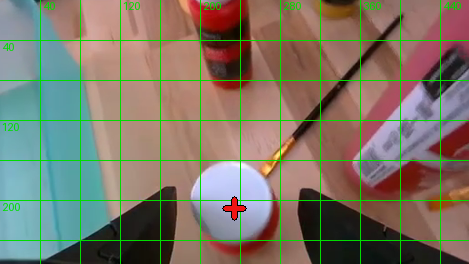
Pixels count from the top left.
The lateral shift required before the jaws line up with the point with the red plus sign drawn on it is 0.3 cm to the left.
